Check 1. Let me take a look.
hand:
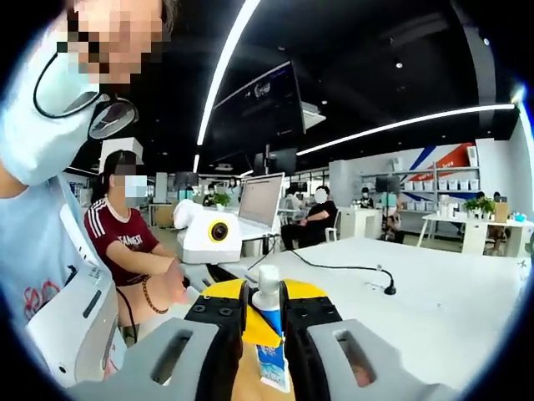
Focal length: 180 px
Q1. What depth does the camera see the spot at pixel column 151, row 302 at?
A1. Looking through the camera, the spot at pixel column 151, row 302 is about 0.24 m away.

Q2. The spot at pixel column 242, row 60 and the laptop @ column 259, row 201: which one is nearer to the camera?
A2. Between the spot at pixel column 242, row 60 and the laptop @ column 259, row 201, the one more in the foreground is the laptop @ column 259, row 201.

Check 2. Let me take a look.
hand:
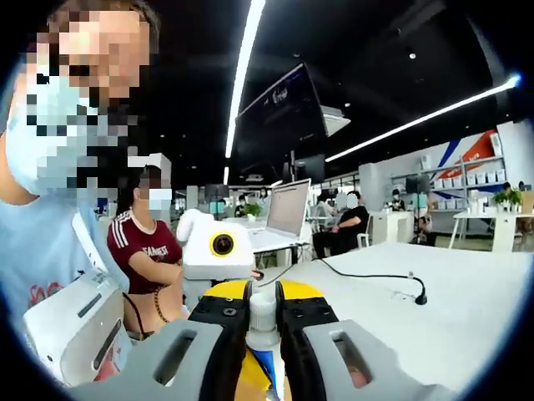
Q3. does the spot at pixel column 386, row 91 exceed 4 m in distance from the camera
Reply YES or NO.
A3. NO

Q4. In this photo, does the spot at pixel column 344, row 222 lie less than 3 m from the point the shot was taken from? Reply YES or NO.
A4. YES

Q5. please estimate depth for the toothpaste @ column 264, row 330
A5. Seen from the camera, the toothpaste @ column 264, row 330 lies at a depth of 0.08 m.

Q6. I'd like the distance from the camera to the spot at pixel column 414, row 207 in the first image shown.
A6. The distance from the camera to the spot at pixel column 414, row 207 in the first image shown is 3.43 m.

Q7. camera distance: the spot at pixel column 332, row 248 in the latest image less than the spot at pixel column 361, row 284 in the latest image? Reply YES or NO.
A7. NO

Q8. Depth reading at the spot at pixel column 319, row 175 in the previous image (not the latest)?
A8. The distance from the camera to the spot at pixel column 319, row 175 in the previous image (not the latest) is 6.03 m.

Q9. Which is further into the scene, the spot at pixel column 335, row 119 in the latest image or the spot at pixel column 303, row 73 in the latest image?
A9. Between the spot at pixel column 335, row 119 in the latest image and the spot at pixel column 303, row 73 in the latest image, the greater distance from the camera belongs to the spot at pixel column 335, row 119 in the latest image.

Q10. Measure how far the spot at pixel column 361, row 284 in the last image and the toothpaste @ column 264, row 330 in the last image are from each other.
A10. The real-world distance between the spot at pixel column 361, row 284 in the last image and the toothpaste @ column 264, row 330 in the last image is approximately 0.50 m.

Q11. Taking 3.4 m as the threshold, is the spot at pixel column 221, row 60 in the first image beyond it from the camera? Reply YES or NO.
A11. NO

